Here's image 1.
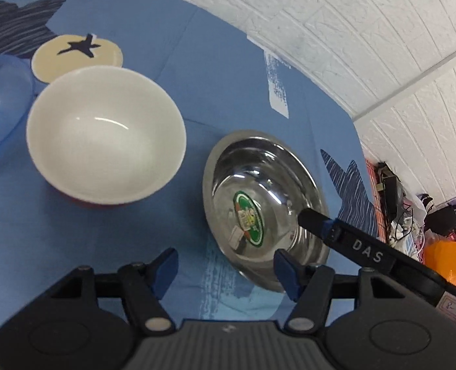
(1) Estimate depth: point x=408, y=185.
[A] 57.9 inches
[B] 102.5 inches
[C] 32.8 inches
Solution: [C] 32.8 inches
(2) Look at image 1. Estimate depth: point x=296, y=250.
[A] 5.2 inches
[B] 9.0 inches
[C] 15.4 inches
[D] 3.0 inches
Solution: [B] 9.0 inches
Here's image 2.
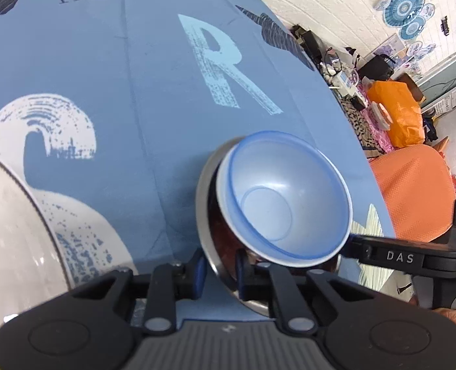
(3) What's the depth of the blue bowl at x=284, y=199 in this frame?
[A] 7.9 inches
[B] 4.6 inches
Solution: [A] 7.9 inches
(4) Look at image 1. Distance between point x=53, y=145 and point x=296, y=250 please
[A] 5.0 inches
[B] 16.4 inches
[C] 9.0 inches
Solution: [C] 9.0 inches
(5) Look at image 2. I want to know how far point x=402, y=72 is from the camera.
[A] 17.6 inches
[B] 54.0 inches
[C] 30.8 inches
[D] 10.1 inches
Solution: [B] 54.0 inches
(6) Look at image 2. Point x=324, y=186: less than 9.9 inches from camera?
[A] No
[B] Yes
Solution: [B] Yes
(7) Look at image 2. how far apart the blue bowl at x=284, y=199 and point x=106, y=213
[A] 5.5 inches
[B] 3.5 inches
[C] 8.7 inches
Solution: [A] 5.5 inches
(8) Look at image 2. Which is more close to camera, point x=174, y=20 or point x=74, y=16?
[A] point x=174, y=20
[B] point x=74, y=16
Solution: [B] point x=74, y=16
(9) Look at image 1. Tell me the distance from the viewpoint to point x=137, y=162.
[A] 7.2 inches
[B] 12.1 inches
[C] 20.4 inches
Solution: [A] 7.2 inches
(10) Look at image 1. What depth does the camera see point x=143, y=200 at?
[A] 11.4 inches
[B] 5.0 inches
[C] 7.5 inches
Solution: [C] 7.5 inches
